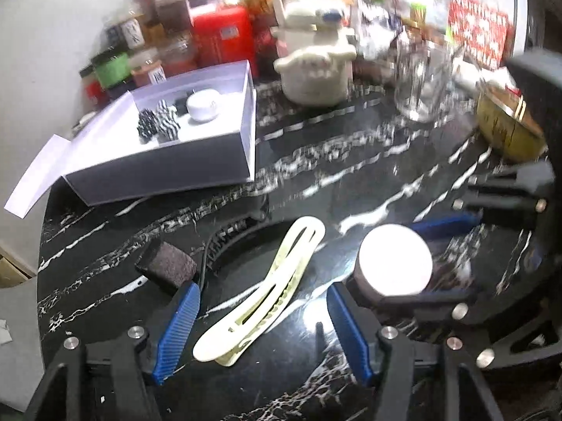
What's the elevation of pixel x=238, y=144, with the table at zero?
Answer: about 46 mm
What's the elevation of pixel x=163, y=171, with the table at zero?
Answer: about 30 mm
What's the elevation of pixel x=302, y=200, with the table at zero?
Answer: about 0 mm
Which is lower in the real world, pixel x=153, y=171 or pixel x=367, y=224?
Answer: pixel x=367, y=224
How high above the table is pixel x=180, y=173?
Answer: about 23 mm
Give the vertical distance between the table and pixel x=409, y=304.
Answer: about 49 mm
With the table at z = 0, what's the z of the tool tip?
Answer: about 39 mm
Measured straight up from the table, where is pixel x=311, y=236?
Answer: about 34 mm
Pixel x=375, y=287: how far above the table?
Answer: about 39 mm
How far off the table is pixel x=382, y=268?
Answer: about 40 mm
